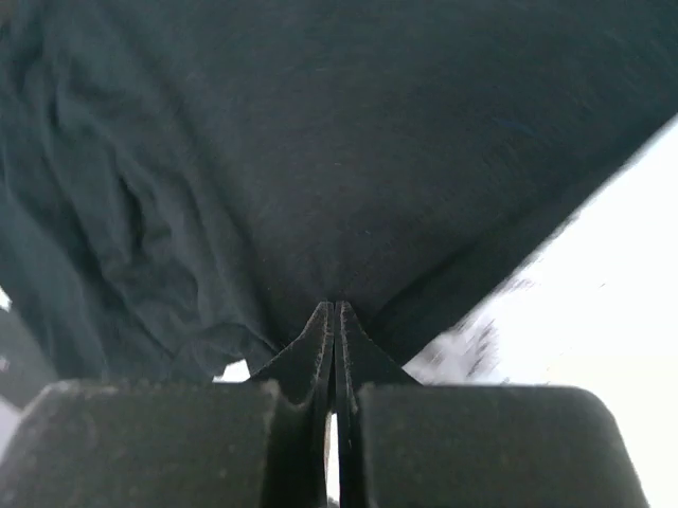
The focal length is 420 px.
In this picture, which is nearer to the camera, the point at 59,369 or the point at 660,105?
the point at 660,105

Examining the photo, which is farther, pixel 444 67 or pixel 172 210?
pixel 172 210

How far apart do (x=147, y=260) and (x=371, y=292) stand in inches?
4.37

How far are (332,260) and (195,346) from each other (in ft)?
0.28

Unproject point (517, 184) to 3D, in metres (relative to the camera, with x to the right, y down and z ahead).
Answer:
(0.048, -0.020, 0.111)

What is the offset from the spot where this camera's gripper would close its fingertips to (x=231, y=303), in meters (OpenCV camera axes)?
(-0.042, -0.001, 0.019)

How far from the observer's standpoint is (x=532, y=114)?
0.345ft

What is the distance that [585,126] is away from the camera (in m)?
0.10

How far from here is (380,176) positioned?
12.7cm

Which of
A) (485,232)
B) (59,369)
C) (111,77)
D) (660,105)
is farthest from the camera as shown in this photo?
(59,369)

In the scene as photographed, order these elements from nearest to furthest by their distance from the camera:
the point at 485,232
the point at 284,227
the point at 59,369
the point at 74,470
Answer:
the point at 74,470, the point at 485,232, the point at 284,227, the point at 59,369

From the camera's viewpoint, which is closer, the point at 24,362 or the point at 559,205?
the point at 559,205

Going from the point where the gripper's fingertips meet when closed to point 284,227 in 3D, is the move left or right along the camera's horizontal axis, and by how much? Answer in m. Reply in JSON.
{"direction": "left", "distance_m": 0.018}

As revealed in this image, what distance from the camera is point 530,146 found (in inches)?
4.23

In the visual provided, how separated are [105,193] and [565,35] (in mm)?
186

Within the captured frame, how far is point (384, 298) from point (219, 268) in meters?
0.07

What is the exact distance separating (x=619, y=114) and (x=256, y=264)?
4.73 inches

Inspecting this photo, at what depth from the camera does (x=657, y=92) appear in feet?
0.30

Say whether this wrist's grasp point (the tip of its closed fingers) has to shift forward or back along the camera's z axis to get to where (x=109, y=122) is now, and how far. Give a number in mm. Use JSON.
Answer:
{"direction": "forward", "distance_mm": 25}

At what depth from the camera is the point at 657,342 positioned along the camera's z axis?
0.358 ft

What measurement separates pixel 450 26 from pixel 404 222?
5.4 centimetres

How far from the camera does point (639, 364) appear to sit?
0.371 feet

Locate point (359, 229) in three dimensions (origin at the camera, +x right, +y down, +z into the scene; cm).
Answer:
(0.7, -1.0, 13.5)

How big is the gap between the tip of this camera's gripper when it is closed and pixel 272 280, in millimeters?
27

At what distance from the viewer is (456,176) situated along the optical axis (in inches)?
4.63

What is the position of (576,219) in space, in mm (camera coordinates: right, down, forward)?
(62, -10, 108)

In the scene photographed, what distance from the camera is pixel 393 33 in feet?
0.37
